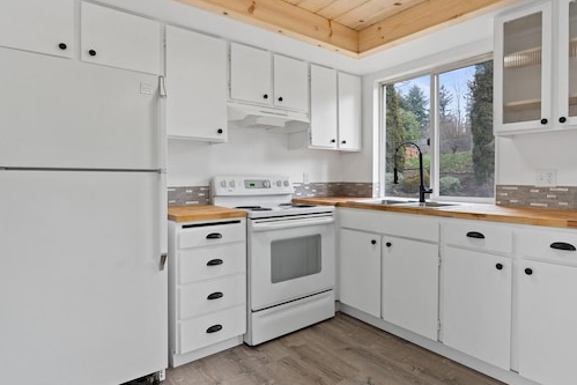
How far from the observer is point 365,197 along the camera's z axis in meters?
3.70

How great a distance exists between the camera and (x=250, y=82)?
297 centimetres

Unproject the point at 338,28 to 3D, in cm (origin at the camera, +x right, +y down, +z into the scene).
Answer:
(41, -134, 301)

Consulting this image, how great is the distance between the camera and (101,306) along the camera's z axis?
1.94 metres

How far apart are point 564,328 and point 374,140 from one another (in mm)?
2369

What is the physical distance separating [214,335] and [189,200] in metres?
1.06

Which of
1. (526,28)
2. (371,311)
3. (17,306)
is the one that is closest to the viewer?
(17,306)

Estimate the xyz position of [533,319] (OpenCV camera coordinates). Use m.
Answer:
(1.27, 0.66, 1.81)

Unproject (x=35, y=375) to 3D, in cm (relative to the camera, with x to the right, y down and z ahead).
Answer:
(-115, 84, 179)

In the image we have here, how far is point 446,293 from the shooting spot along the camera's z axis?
224cm

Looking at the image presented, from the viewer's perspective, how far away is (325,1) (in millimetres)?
2633

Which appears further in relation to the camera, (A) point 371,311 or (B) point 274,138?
(B) point 274,138

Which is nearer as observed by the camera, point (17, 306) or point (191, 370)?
point (17, 306)

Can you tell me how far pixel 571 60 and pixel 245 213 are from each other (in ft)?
7.10

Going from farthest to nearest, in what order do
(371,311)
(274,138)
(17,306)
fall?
1. (274,138)
2. (371,311)
3. (17,306)

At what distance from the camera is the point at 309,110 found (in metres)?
3.34

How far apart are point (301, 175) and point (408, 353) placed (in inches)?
75.2

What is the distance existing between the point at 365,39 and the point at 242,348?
102 inches

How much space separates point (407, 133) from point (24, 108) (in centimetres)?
287

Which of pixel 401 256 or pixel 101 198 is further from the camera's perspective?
pixel 401 256

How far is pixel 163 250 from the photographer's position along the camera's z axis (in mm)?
2087

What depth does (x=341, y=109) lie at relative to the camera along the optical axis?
359 centimetres

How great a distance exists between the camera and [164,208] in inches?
82.3
